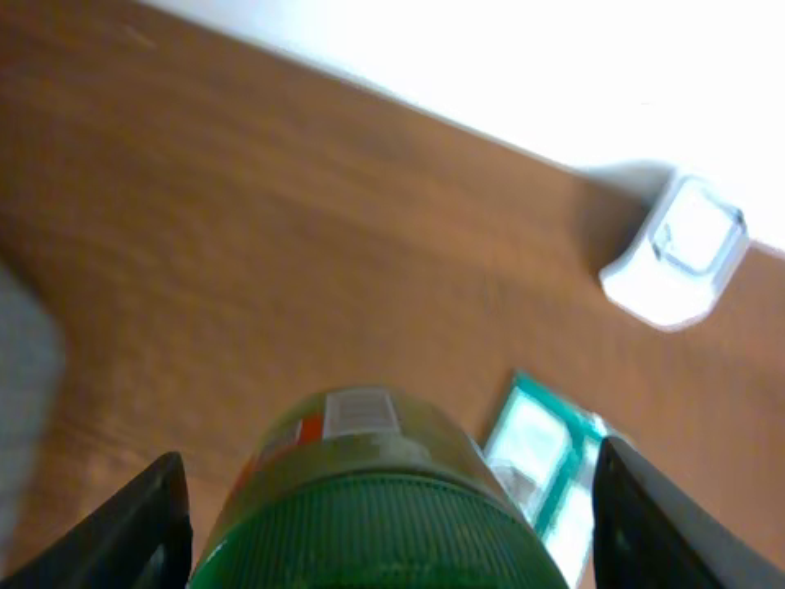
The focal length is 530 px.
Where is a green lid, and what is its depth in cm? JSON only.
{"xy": [367, 529], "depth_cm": 6.5}
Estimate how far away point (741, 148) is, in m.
0.503
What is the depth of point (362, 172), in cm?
54.1
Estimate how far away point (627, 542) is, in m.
0.066
